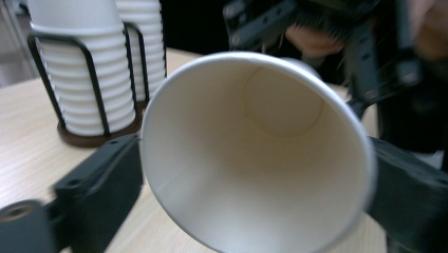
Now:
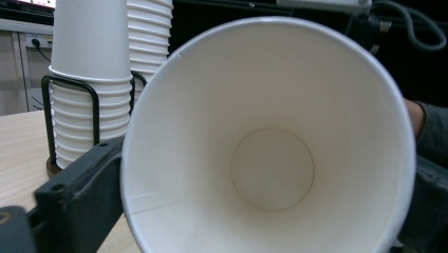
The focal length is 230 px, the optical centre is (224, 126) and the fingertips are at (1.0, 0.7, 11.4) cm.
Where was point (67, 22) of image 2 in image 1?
out of view
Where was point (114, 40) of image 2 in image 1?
out of view
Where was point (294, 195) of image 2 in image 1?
[302, 123]
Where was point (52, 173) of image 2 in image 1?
[65, 135]
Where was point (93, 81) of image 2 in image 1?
[82, 36]
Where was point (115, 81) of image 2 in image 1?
[106, 33]
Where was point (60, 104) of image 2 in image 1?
[54, 65]
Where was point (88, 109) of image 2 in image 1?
[82, 67]
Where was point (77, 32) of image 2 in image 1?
out of view
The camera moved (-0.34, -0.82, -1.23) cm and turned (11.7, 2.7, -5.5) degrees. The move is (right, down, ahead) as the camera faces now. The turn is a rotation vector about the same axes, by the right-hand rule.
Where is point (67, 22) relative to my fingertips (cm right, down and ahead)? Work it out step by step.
In image 1: out of view, so can't triangulate
Depth by eye ≈ 22.5 cm
Right of the camera ≈ -15.5 cm
Down from the camera ≈ -10.3 cm
Offset = (right, down, depth) - fingertips = (-15.5, -10.3, 22.5) - (1.0, 0.7, 11.4) = (-16.5, -11.0, 11.1) cm
Between the fingers? no
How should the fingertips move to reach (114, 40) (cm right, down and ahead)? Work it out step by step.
In image 1: out of view, so can't triangulate
Depth by eye ≈ 24.6 cm
Right of the camera = (x - centre x) · depth / focal length = (114 - 224) · 24.6 / 230 = -11.8 cm
Down from the camera = (y - centre y) · depth / focal length = (40 - 126) · 24.6 / 230 = -9.2 cm
Offset = (right, down, depth) - fingertips = (-11.8, -9.2, 24.6) - (1.0, 0.7, 11.4) = (-12.8, -9.9, 13.2) cm
Between the fingers? no
